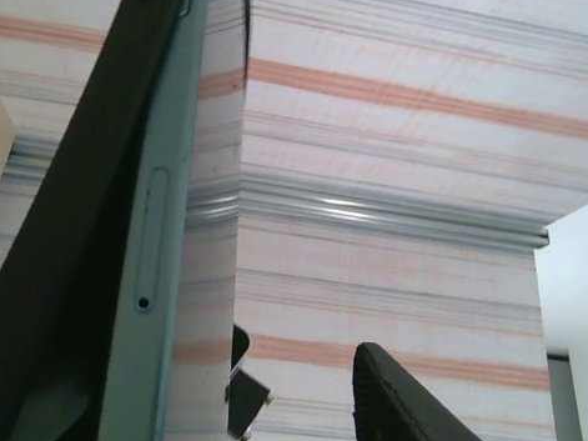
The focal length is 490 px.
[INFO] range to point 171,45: 7 cm
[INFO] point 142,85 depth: 7 cm
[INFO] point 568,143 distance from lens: 68 cm
